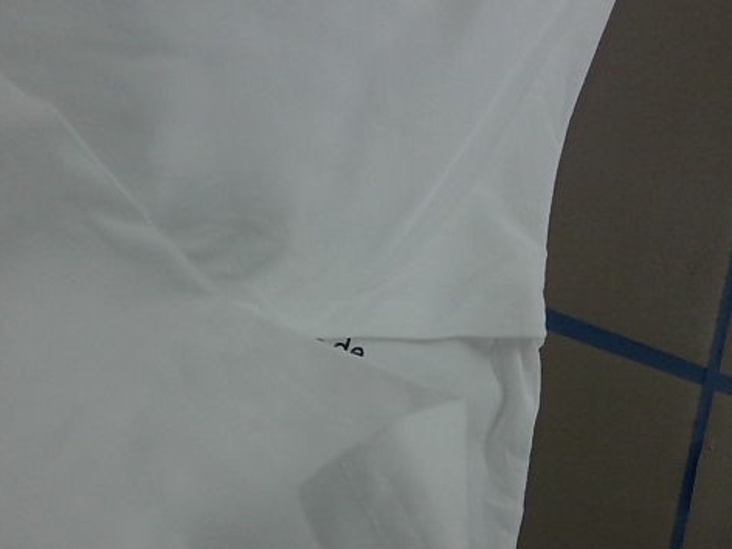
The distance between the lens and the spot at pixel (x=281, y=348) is 26.1 centimeters.
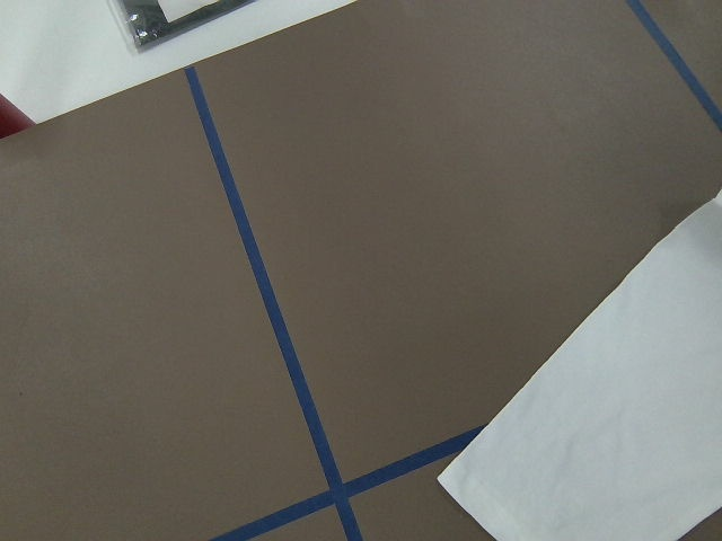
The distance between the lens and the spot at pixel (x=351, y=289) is 41.7 centimeters.
